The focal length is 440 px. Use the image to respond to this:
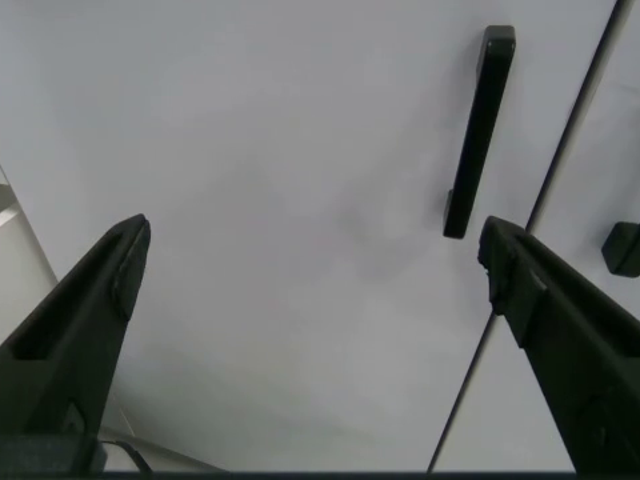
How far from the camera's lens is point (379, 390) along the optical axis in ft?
1.226

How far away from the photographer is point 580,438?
8.5cm

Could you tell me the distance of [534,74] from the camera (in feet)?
0.650

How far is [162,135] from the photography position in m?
0.272

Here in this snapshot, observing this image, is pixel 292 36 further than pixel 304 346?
No

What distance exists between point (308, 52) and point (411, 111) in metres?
0.059

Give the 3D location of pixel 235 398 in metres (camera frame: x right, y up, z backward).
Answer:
(-0.092, -0.170, -0.460)

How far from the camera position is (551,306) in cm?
9.6

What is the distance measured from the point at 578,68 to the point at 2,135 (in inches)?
14.78

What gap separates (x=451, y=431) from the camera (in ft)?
1.257

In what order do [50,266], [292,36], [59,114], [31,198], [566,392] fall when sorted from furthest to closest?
[50,266] > [31,198] > [59,114] > [292,36] > [566,392]

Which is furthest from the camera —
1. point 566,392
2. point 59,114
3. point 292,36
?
point 59,114

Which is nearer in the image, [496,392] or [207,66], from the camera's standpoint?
[207,66]

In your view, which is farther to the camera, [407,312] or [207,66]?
[407,312]

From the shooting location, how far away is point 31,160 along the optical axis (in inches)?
12.68

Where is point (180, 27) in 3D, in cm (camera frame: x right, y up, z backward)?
(-7.5, 11.3, -22.5)

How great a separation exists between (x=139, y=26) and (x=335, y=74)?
4.44 inches

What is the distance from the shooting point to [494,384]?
0.331 meters

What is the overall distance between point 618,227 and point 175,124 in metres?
0.251

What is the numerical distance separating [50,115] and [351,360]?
0.959 ft

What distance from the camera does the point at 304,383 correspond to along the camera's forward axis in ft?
1.317

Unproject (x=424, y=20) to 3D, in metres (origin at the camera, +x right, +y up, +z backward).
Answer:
(0.046, 0.097, -0.196)

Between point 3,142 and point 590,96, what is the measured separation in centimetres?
38.4
